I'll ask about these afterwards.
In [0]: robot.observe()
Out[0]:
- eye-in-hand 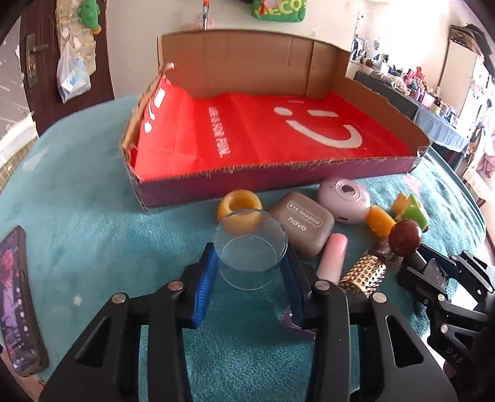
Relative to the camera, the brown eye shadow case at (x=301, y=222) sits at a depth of 137 millimetres.
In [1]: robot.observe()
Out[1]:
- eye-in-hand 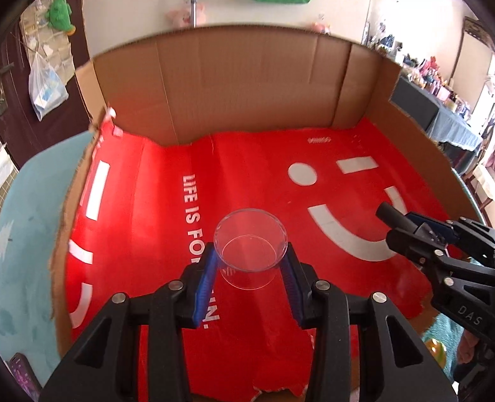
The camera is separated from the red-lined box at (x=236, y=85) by 181 millimetres.
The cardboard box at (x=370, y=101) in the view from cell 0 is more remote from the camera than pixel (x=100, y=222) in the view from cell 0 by 133 millimetres.
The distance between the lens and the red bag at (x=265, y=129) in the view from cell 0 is 247 millimetres.
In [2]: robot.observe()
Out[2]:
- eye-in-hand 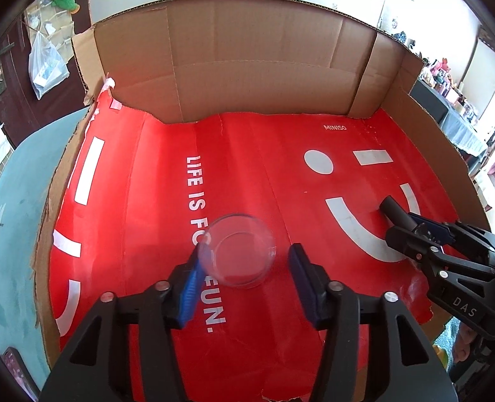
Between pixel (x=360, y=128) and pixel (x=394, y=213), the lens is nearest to pixel (x=394, y=213).
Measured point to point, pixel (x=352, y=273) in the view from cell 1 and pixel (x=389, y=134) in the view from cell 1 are 208 millimetres apart.
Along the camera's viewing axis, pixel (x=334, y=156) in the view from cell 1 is 225 millimetres out.
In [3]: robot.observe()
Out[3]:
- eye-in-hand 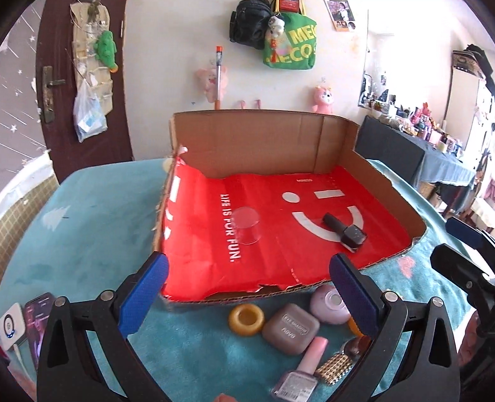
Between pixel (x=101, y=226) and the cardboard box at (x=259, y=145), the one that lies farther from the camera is the cardboard box at (x=259, y=145).
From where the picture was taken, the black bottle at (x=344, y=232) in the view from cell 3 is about 255 millimetres away.
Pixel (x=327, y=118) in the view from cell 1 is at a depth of 242 millimetres.
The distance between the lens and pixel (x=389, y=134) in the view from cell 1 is 215 millimetres.
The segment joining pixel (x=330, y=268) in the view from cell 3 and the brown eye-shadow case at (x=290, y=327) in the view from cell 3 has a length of 96 millimetres.
